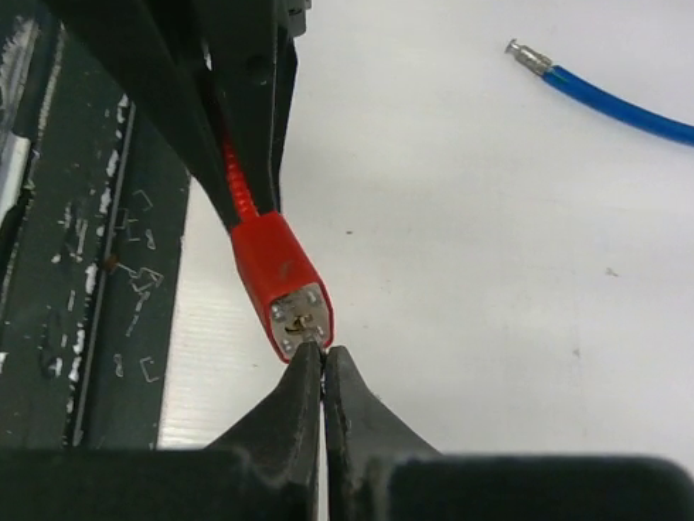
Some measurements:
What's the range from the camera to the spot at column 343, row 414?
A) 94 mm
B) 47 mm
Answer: A)
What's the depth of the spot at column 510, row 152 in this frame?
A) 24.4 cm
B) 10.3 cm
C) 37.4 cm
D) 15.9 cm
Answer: C)
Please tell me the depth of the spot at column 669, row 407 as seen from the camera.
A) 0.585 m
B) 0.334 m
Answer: B)
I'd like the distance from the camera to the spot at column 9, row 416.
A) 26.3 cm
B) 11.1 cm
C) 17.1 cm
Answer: A)
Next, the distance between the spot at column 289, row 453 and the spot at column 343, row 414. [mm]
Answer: 20 mm.
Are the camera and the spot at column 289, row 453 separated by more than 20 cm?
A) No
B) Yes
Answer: A)
